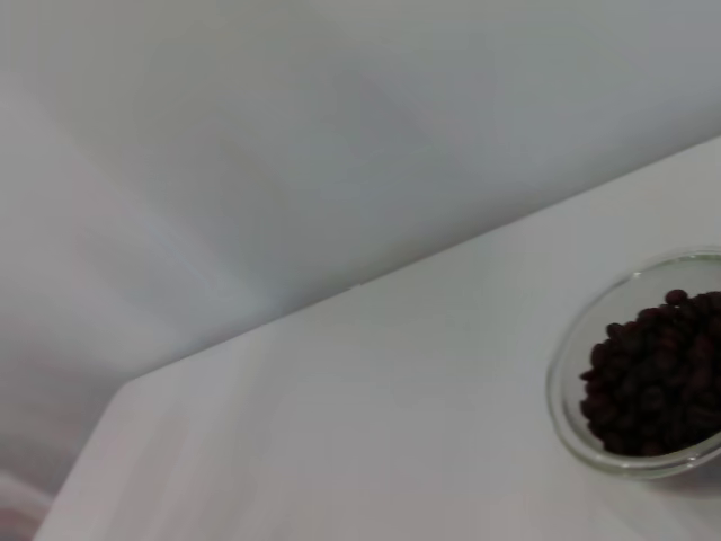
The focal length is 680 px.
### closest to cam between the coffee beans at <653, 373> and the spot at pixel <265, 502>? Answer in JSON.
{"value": "coffee beans at <653, 373>"}

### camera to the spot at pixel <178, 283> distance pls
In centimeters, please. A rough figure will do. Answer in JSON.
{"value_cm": 69}

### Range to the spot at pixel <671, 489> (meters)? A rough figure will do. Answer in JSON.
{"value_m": 0.28}

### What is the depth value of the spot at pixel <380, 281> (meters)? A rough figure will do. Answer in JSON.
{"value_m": 0.57}

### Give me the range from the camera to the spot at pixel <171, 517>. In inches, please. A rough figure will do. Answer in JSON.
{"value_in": 23}

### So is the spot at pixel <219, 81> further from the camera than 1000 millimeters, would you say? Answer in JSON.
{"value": false}

